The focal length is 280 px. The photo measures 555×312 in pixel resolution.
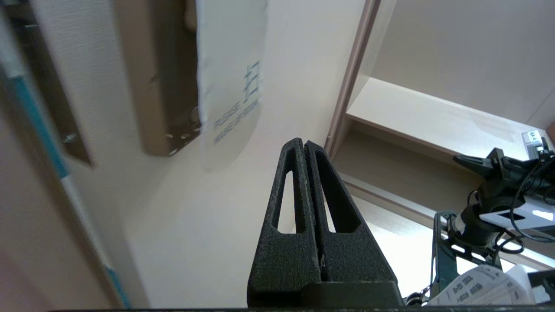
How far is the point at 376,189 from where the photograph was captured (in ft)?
4.512

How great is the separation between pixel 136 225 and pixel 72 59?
0.516ft

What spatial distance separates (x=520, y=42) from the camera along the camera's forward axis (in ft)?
3.695

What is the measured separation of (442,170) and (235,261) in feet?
4.657

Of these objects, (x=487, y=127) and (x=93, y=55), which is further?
(x=487, y=127)

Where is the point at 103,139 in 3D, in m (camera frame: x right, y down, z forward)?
(-0.113, -0.014, 0.186)

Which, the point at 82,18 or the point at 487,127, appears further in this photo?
the point at 487,127

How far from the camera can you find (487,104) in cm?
130.6

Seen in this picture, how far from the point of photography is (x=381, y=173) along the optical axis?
1468 mm

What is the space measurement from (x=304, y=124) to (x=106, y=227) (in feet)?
1.788

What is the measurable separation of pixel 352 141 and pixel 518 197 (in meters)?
1.088

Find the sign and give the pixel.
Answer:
(229, 82)

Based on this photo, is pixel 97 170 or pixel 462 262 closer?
pixel 97 170

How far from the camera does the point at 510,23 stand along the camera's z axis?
111.2 centimetres

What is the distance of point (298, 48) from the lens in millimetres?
479

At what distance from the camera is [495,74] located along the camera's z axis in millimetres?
1227

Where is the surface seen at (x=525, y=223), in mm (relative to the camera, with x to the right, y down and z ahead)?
(513, 129, 575)

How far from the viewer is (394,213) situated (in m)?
1.320
